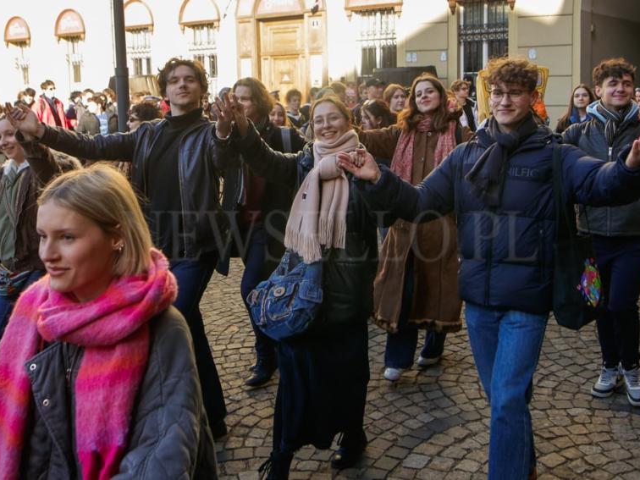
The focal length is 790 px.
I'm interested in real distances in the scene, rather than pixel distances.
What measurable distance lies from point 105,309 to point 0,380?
1.18 ft

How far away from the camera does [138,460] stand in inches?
76.8

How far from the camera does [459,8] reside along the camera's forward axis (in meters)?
17.7

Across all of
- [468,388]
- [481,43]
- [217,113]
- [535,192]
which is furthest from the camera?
[481,43]

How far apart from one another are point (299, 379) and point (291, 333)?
0.25 meters

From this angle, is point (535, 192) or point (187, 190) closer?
point (535, 192)

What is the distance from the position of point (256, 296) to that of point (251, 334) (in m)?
2.61

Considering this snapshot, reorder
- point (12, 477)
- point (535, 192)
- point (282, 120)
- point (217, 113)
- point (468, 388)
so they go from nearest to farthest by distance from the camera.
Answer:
point (12, 477), point (535, 192), point (217, 113), point (468, 388), point (282, 120)

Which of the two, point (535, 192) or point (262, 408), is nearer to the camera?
point (535, 192)

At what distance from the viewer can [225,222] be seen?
449 centimetres

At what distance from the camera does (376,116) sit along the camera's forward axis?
23.3 ft

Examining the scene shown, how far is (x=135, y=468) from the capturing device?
1.94 metres

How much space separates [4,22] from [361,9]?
1311 cm

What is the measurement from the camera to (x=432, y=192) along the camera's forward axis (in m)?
3.69

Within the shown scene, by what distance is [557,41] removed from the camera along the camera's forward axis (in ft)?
55.0

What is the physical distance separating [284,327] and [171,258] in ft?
3.33

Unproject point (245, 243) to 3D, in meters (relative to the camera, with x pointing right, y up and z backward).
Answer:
(-0.49, -0.02, -5.13)

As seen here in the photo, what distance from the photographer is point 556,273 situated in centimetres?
334

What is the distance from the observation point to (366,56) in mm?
18972

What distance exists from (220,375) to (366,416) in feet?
4.10

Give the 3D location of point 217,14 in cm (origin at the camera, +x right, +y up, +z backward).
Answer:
(-267, 589, -2072)

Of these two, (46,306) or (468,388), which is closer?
(46,306)

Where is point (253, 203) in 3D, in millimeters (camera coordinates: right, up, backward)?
(-429, 235, -5119)
